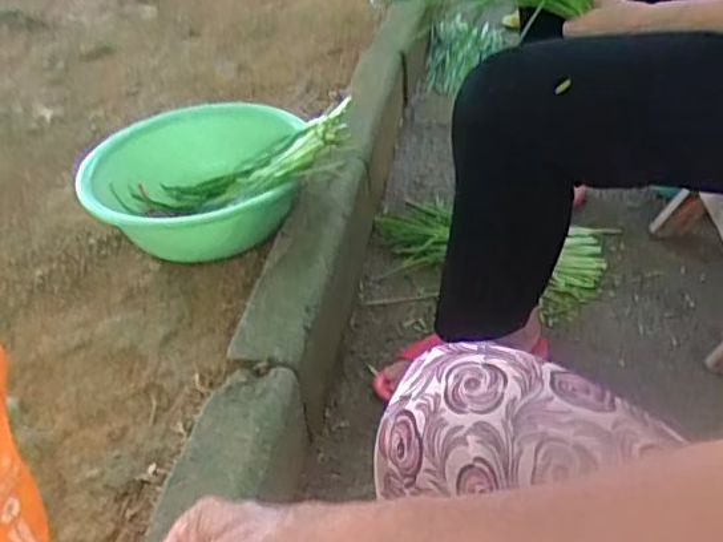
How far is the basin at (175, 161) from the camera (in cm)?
121.1
